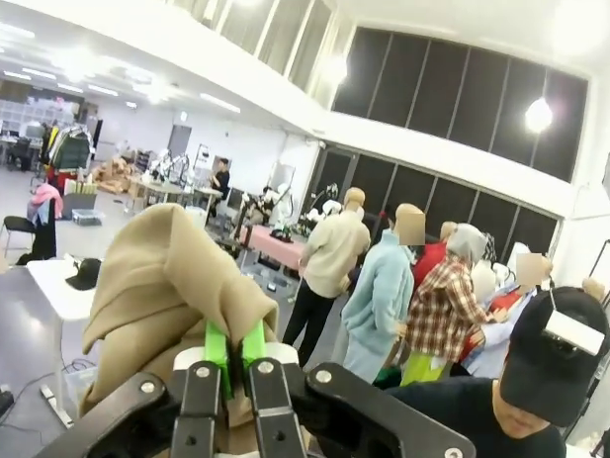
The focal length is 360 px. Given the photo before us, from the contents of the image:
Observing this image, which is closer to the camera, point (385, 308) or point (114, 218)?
point (385, 308)

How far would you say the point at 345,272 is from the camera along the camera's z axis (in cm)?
273.4

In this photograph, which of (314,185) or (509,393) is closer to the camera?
(509,393)

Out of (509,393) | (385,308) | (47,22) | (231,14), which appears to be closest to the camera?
(509,393)

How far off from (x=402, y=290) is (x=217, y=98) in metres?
4.123

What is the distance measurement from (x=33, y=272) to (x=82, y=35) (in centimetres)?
287.1

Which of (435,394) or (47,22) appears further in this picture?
(47,22)

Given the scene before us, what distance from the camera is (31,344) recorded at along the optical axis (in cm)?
200.1

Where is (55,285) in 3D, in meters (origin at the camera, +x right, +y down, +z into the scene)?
(-1.200, 0.265, 1.424)

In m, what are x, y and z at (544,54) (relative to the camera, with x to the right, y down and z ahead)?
(3.283, -2.412, 3.738)

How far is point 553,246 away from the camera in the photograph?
166.80 inches

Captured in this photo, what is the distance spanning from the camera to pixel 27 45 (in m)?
3.184

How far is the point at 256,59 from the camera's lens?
4350 millimetres

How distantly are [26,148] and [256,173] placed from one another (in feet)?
14.209

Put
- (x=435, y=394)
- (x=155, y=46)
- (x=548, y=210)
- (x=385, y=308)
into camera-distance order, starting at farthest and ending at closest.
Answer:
(x=548, y=210)
(x=155, y=46)
(x=385, y=308)
(x=435, y=394)

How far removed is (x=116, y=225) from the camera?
5.045m

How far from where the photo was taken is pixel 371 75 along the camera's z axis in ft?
17.028

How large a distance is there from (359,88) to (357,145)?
933 mm

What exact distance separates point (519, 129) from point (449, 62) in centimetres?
141.4

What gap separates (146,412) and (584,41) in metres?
5.066

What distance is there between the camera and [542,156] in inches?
163.96

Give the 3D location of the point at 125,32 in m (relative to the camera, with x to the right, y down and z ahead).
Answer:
(-1.837, -2.028, 2.970)

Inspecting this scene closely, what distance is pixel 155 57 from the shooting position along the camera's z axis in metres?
3.465
